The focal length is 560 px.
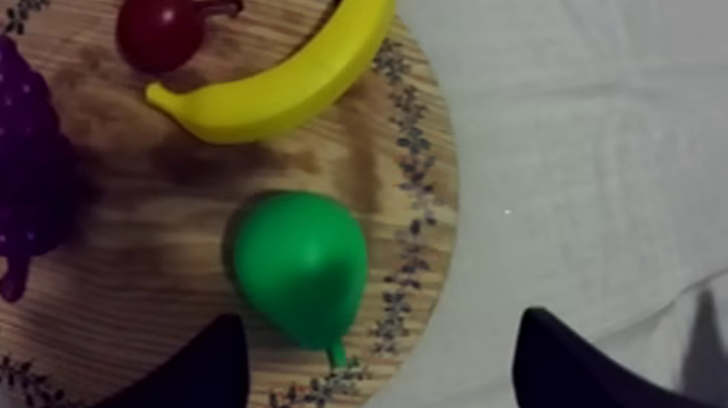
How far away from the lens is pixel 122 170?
294mm

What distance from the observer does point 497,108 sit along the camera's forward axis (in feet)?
1.156

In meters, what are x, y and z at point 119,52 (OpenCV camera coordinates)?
(-0.140, -0.087, 0.288)

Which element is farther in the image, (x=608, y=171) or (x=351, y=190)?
(x=608, y=171)

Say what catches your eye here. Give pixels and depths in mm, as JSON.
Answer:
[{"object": "pear", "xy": [300, 267], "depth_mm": 262}, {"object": "wooden board", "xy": [160, 253], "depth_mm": 298}]

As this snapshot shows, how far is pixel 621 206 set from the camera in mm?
374

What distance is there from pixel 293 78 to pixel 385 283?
0.127m

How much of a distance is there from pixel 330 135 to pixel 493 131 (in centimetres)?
10.7

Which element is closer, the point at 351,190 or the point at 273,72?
the point at 273,72

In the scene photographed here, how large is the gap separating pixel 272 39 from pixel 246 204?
97 mm

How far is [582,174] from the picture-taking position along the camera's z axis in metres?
0.366

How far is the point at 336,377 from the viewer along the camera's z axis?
31.0 centimetres

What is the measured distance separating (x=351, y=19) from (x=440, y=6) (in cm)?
8.8

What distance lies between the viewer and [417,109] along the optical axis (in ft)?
1.072

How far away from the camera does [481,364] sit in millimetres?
341

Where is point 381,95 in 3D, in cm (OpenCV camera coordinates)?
(1.0, -6.4, 32.4)

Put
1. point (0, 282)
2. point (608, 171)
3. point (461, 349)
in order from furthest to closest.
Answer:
point (608, 171)
point (461, 349)
point (0, 282)

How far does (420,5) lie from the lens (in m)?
0.343
